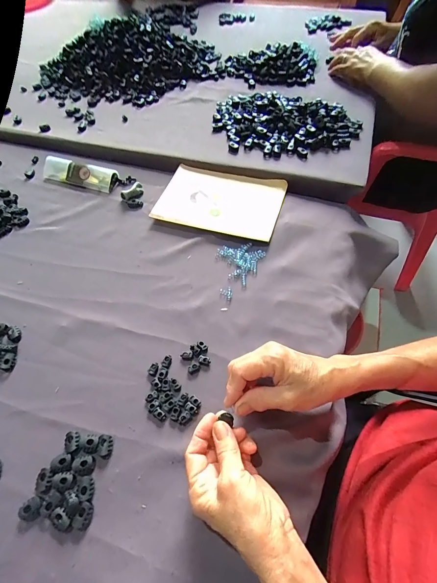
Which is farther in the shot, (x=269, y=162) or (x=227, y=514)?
(x=269, y=162)

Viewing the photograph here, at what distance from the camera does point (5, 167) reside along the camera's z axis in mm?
641

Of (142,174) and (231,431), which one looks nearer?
(231,431)

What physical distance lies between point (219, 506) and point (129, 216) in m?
0.456

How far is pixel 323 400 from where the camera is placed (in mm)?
284

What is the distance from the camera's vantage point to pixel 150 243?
496mm

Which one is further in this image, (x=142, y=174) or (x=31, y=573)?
(x=142, y=174)

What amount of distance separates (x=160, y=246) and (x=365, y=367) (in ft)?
1.132

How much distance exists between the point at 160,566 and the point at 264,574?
112 mm

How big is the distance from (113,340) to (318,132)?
521 millimetres

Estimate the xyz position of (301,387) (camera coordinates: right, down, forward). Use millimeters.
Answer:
(78, 90, 278)

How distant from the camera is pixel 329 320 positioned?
39.9cm

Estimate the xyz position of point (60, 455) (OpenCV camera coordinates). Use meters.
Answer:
(-0.173, 0.179, 0.324)

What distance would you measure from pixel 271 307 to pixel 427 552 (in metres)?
0.269

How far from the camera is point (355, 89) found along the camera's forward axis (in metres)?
0.675

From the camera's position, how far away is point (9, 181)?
0.599 metres

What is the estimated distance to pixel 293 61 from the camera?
717mm

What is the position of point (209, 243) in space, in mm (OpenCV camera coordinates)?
(-15, -79, 486)

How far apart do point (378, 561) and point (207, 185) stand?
0.540 m

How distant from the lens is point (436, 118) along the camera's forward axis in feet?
1.899

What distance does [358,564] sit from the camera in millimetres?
282

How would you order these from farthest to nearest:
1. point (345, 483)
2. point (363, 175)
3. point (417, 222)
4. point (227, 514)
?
point (417, 222), point (363, 175), point (345, 483), point (227, 514)

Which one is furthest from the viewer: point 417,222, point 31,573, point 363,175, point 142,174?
point 417,222
